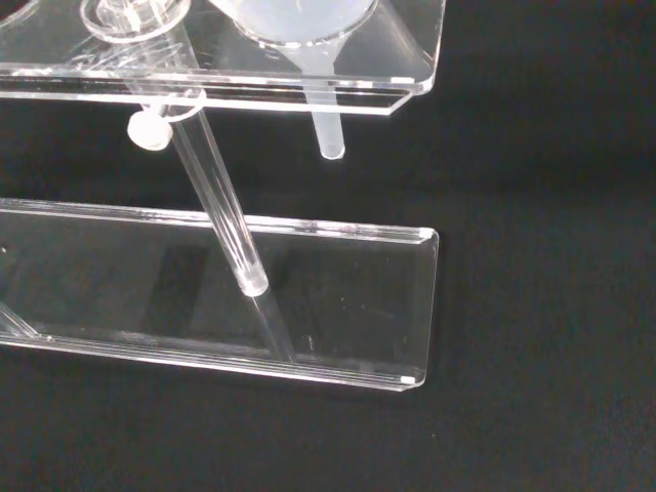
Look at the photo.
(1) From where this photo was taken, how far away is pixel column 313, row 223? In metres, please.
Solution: 0.371
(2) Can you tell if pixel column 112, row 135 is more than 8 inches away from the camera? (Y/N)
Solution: Y.
